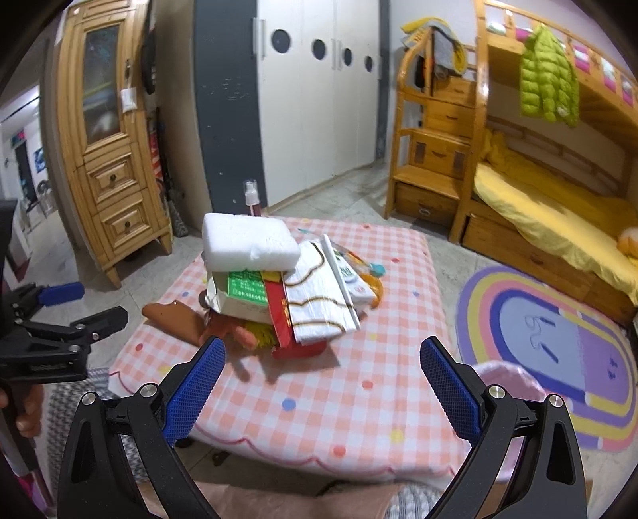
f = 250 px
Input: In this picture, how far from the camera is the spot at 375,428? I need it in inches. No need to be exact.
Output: Around 8 in.
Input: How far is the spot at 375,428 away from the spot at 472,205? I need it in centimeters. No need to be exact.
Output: Somewhere around 128 cm.
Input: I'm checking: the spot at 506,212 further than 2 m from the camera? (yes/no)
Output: no
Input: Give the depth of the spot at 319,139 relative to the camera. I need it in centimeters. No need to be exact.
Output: The spot at 319,139 sits about 161 cm away.
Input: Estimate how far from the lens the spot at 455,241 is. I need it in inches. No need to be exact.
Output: Around 50 in.
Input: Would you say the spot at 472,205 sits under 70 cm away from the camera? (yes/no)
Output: no
